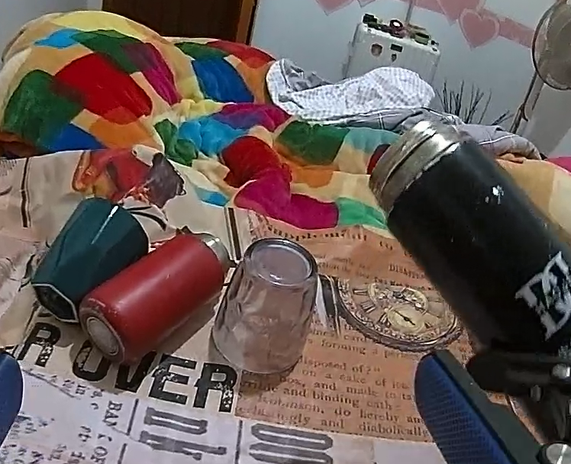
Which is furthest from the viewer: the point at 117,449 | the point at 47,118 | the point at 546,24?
the point at 546,24

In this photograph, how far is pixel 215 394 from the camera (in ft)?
1.066

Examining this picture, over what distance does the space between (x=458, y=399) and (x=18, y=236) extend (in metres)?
0.613

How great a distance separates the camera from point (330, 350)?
1.253ft

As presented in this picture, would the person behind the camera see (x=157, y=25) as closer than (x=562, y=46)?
No

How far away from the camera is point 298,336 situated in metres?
0.338

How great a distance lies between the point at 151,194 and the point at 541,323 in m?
0.484

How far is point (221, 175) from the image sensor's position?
77.6cm

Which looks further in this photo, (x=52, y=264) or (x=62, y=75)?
(x=62, y=75)

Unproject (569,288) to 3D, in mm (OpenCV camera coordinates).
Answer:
(120, 24, 170)

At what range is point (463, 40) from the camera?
2.057m

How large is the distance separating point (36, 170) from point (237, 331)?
0.471 m

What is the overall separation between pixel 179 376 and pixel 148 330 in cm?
4.6

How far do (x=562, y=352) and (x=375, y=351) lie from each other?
0.237 m

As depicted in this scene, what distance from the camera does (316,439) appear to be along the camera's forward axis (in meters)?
0.311

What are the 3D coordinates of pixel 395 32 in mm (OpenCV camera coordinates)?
(485, -828, 1819)

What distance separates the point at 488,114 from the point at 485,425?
2.469 meters

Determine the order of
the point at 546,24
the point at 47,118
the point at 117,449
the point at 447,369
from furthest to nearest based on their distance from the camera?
the point at 546,24
the point at 47,118
the point at 117,449
the point at 447,369

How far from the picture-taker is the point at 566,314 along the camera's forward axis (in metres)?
0.166

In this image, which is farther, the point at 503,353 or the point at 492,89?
the point at 492,89

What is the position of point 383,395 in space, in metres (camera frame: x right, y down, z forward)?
(0.081, 0.130, 0.356)

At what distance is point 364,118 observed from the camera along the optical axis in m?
0.953

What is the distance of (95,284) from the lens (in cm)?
32.4
